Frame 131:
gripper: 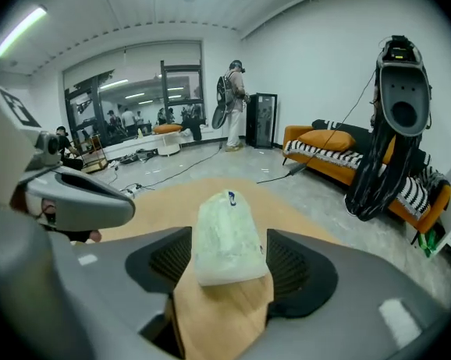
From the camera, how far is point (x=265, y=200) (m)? about 0.27 meters
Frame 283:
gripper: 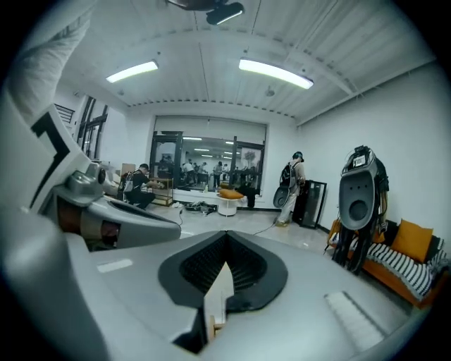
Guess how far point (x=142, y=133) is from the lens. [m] about 2.62 meters
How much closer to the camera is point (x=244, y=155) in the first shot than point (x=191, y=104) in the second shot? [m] 0.71 meters
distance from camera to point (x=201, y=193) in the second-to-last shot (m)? about 0.32 meters
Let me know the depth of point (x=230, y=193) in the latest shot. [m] about 2.26 meters
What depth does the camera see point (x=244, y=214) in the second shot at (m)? about 2.59 meters
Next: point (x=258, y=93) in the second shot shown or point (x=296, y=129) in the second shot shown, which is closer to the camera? point (x=258, y=93) in the second shot shown
